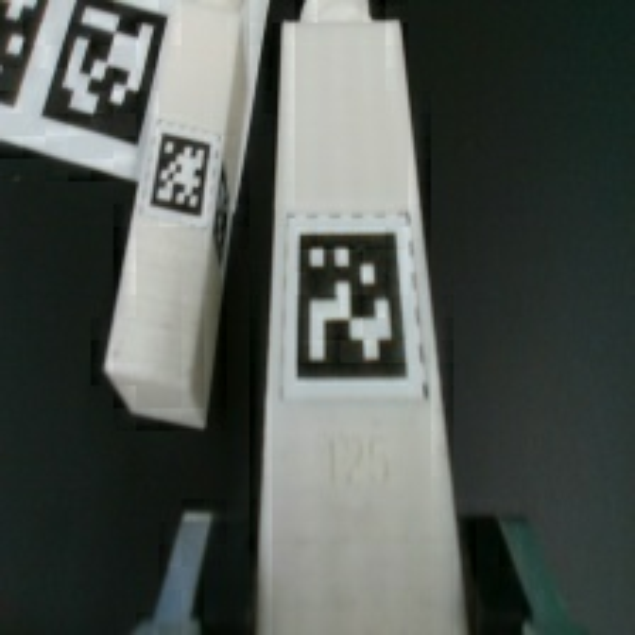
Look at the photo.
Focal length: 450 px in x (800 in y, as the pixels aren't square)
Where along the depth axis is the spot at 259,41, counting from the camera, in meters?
0.230 m
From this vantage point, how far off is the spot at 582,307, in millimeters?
207 mm
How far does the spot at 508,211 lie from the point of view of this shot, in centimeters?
21.7 cm
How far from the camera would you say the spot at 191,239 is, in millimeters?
167 mm
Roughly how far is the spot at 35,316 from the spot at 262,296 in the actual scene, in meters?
0.094 m
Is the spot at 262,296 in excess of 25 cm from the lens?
no
